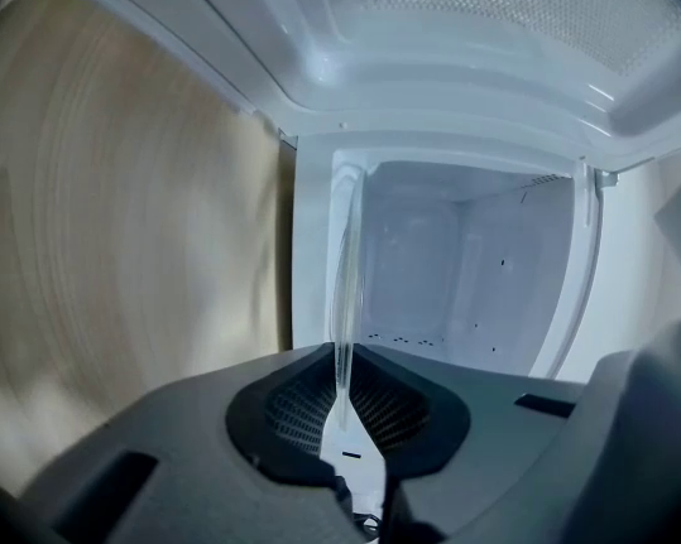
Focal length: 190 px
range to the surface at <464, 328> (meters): 0.294
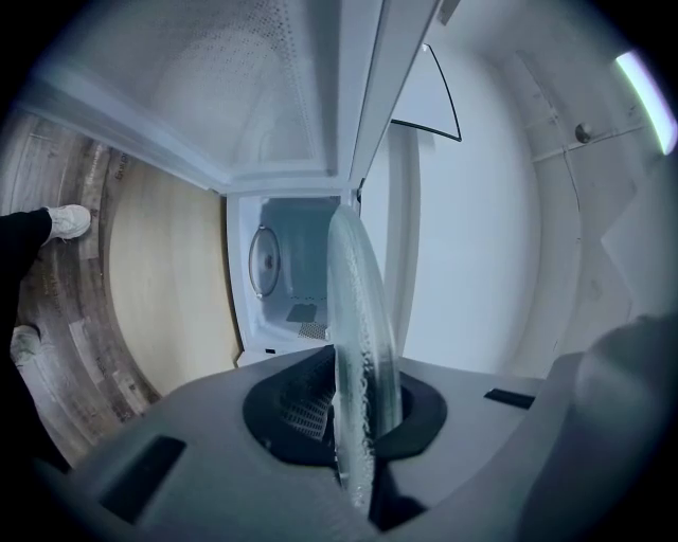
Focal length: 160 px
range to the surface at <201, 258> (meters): 0.214
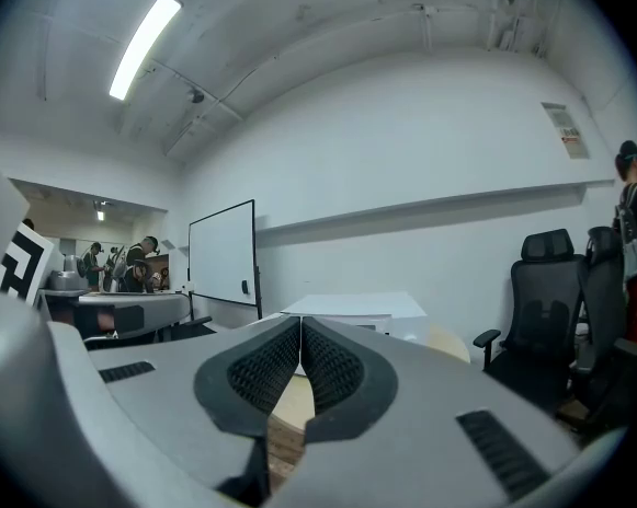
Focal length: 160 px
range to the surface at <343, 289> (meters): 1.264
